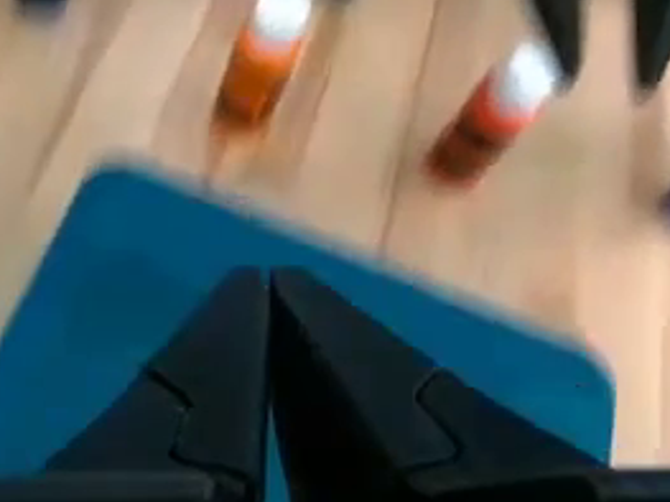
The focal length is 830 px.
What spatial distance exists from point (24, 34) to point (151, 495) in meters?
0.47

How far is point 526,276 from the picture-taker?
0.49 meters

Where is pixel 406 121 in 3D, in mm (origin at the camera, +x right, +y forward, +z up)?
(42, 512, 80)

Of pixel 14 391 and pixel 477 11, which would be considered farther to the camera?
pixel 477 11

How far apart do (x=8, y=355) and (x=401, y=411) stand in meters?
0.30

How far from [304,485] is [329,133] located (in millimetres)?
412

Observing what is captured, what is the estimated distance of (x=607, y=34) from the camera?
1.971ft

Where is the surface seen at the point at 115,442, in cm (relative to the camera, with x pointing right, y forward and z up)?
(-1.7, 6.3, -1.5)

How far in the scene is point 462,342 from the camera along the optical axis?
0.41 metres

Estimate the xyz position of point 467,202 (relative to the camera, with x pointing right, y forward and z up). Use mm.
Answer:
(75, 499, 29)

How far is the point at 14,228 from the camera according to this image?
0.40m

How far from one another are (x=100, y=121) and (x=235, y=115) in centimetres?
7.5

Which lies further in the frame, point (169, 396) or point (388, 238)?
point (388, 238)

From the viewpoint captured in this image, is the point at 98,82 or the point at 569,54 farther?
the point at 98,82

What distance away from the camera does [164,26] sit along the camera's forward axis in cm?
48.5

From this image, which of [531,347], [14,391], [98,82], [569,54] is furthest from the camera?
[98,82]

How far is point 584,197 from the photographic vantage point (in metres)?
0.53

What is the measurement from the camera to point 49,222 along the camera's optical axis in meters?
0.41

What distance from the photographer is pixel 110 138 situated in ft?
1.45

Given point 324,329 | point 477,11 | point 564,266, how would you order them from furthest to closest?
point 477,11 > point 564,266 > point 324,329

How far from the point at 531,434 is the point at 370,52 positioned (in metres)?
0.48

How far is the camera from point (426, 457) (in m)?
0.06
